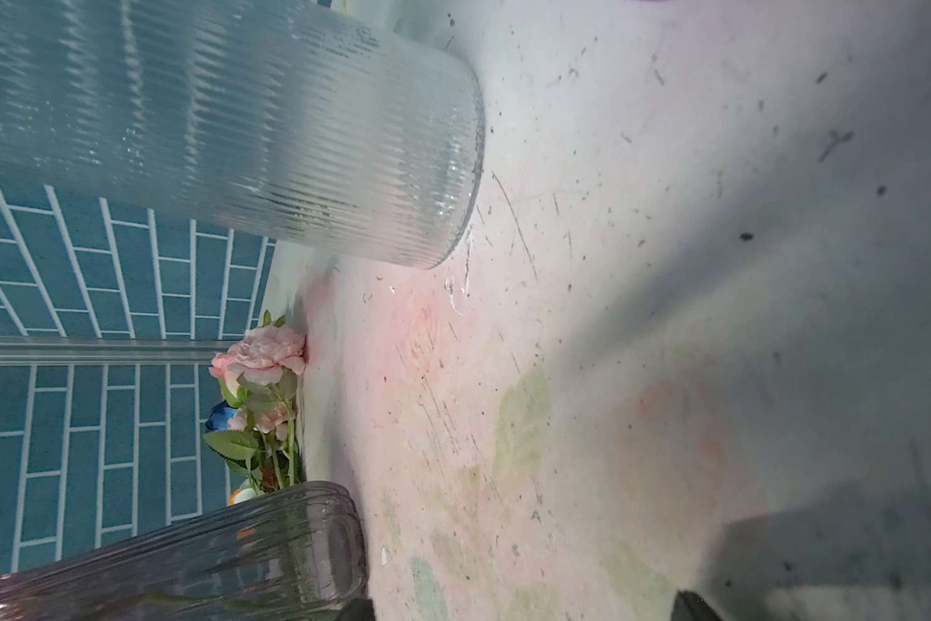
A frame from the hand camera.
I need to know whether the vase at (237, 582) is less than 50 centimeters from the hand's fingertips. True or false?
true

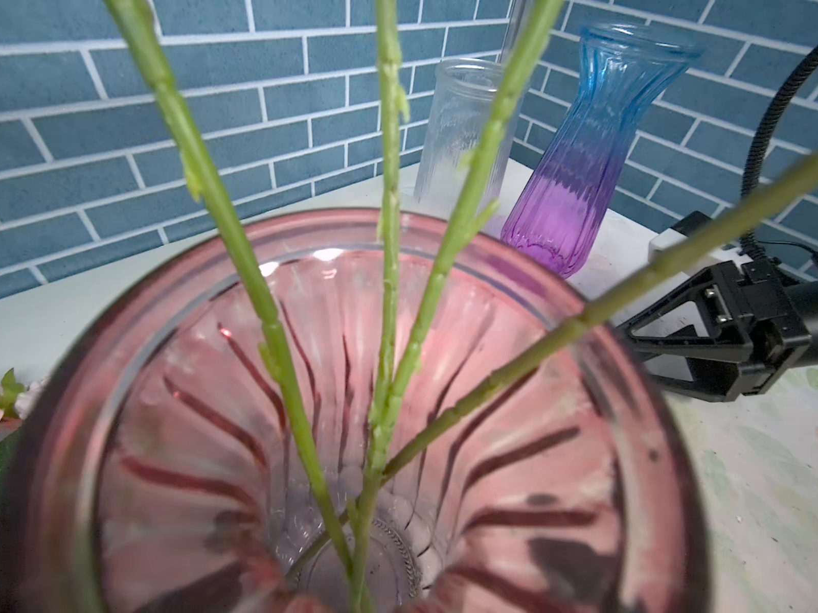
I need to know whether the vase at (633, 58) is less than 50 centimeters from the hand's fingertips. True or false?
true

